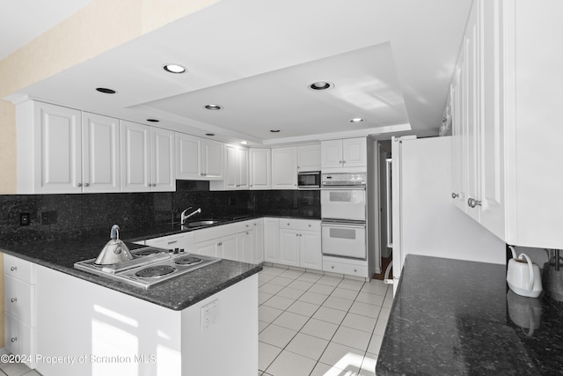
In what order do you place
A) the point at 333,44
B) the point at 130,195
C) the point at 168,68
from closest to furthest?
the point at 333,44 → the point at 168,68 → the point at 130,195

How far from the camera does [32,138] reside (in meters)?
2.29

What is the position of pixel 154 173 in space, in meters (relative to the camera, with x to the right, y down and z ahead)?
(-1.56, -0.18, 3.33)

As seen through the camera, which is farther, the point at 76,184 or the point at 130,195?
the point at 130,195

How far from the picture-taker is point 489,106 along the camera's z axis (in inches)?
31.5

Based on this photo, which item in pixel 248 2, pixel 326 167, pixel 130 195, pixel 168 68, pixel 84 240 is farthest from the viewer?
pixel 326 167

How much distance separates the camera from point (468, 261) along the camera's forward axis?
6.23 feet

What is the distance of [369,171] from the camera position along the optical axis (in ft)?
14.2

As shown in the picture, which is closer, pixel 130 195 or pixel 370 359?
pixel 370 359

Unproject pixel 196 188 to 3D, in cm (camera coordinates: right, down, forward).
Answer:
(-135, 1, 434)

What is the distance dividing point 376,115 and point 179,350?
3.01 meters

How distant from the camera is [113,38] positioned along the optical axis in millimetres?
1452

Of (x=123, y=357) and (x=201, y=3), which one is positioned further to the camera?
(x=123, y=357)

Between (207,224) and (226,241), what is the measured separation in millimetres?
393

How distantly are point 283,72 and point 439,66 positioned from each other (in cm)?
103

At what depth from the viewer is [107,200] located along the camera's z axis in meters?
3.14

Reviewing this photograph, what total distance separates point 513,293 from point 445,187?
79 cm

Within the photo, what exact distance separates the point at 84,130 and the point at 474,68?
3107mm

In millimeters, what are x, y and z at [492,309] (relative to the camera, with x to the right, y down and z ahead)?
(956, 551, 1234)

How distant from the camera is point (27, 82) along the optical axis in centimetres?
201

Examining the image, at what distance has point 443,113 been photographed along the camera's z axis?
101 inches

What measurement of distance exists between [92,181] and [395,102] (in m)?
3.15

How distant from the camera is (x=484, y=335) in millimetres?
1020
